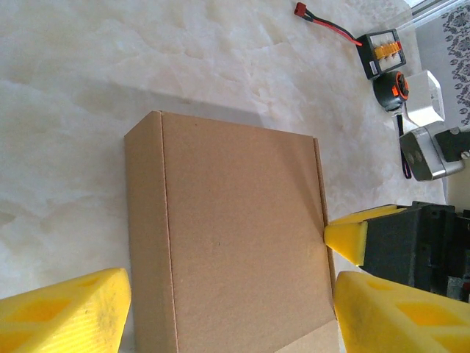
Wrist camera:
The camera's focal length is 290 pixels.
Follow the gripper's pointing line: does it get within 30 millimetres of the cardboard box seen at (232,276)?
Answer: no
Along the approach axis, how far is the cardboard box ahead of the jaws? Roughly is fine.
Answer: approximately 62 millimetres
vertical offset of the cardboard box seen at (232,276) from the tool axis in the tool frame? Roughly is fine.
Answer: 58 millimetres down
